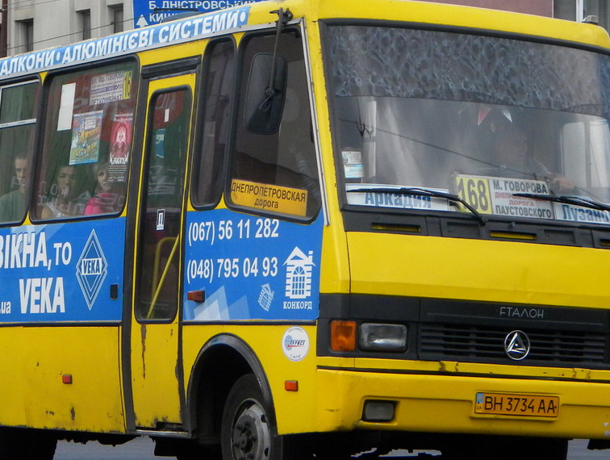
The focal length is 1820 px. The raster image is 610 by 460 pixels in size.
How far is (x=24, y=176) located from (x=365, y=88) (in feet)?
12.0

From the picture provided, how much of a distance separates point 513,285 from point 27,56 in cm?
479

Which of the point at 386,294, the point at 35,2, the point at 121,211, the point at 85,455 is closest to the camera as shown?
the point at 386,294

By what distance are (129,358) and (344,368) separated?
220 centimetres

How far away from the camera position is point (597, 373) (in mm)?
9955

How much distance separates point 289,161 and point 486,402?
1.69 meters

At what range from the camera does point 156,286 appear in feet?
35.9

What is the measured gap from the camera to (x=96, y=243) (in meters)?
11.6

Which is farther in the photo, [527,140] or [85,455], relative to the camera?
[85,455]

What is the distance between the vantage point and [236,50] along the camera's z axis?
10397 millimetres

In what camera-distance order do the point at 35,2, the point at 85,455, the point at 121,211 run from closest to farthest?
the point at 121,211 → the point at 85,455 → the point at 35,2

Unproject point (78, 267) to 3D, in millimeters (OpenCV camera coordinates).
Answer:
(-1466, 243, 11785)

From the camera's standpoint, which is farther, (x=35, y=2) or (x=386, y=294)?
(x=35, y=2)

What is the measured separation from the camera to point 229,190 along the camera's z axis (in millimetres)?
10341

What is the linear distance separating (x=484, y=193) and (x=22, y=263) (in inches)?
156

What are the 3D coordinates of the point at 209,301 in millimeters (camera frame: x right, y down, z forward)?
(-545, 407, 10398)

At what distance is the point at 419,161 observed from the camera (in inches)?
386

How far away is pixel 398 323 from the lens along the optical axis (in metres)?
9.46

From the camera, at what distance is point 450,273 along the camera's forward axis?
957 cm

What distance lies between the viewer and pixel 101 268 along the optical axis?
453 inches

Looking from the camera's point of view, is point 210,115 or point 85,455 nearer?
point 210,115

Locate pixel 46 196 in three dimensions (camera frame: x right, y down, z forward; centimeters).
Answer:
(-176, -23, 1240)

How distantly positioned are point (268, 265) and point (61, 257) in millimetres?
2559
